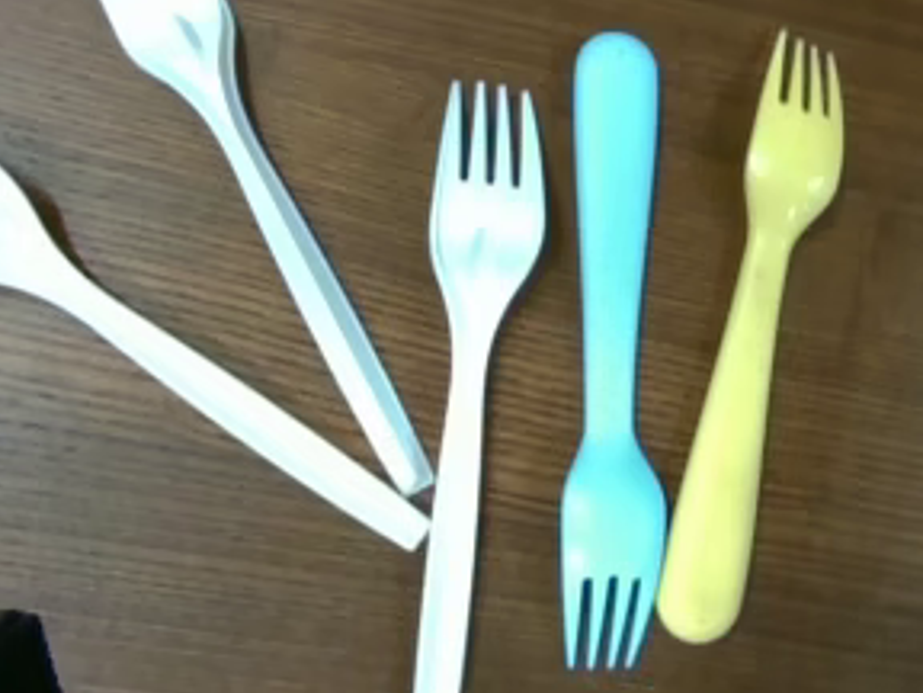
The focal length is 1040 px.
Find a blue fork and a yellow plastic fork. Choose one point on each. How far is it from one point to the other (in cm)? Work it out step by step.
Blue fork: at (610, 514), depth ≈ 24.7 cm
Yellow plastic fork: at (796, 133), depth ≈ 26.8 cm
Gap across the image ≈ 10.6 cm
Depth gap = 26.8 - 24.7 = 2.1 cm
Distance = sqrt(gap across the image^2 + depth gap^2) = sqrt(10.6^2 + 2.1^2) = 10.8 cm
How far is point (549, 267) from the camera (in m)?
0.264
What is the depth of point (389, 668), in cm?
24.3
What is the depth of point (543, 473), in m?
0.256
